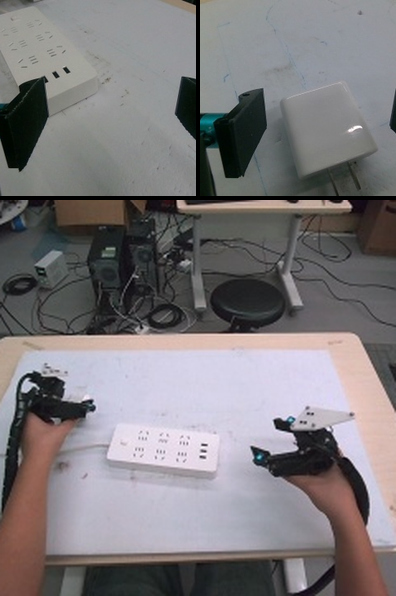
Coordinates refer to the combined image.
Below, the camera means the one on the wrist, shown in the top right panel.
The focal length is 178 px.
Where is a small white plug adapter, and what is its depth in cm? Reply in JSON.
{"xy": [328, 130], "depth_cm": 10.3}
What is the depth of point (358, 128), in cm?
10.3
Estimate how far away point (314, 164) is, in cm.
9.4
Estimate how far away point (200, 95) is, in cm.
14.4
